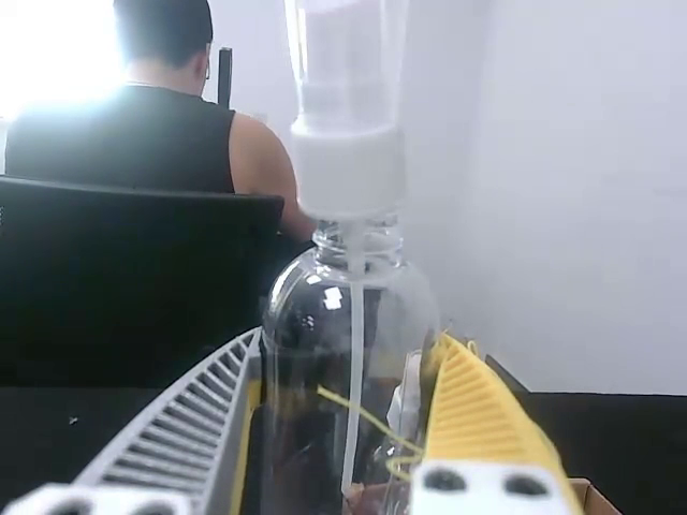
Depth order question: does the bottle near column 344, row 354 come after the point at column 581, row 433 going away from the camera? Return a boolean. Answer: False
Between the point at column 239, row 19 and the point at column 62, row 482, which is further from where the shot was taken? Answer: point at column 239, row 19
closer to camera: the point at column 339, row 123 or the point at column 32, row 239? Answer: point at column 339, row 123
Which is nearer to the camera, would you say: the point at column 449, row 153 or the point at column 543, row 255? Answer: point at column 543, row 255
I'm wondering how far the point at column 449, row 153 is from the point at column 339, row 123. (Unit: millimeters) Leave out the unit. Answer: 1765
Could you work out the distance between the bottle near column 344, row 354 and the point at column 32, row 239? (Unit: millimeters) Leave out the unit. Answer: 618
